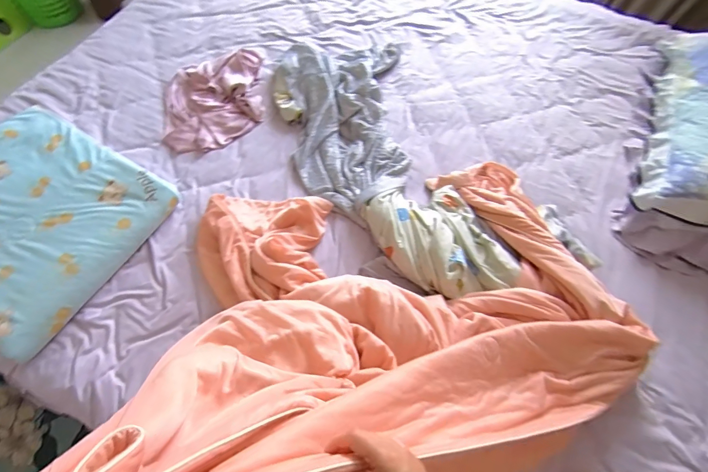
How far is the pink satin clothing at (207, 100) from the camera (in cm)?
110.7
